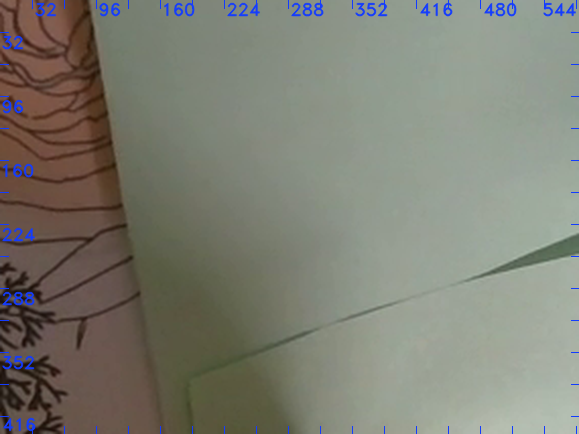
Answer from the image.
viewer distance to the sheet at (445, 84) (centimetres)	9.2
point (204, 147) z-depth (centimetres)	8.1
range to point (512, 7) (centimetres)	9.4
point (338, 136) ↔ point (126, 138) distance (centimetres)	2.3
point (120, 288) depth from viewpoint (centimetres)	8.0
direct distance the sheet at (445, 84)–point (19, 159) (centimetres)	4.8
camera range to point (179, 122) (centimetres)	7.9
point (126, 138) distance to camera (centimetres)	7.7
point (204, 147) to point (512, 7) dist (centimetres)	4.2
